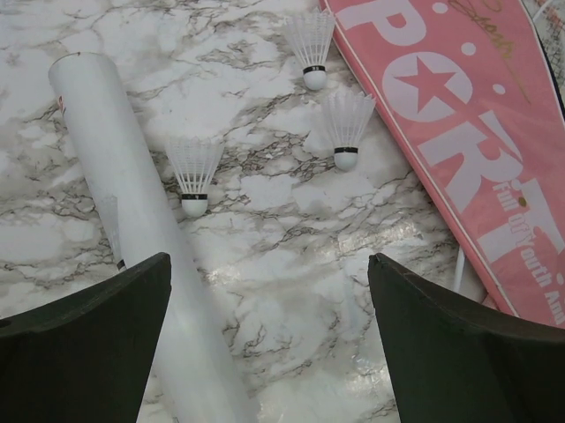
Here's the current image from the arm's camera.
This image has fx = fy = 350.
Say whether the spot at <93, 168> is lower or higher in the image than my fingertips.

The spot at <93, 168> is higher in the image.

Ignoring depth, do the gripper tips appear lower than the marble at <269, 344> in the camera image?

No.

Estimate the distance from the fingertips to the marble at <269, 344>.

Measured at the fingertips, my distance to the marble at <269, 344> is 23.2 centimeters.

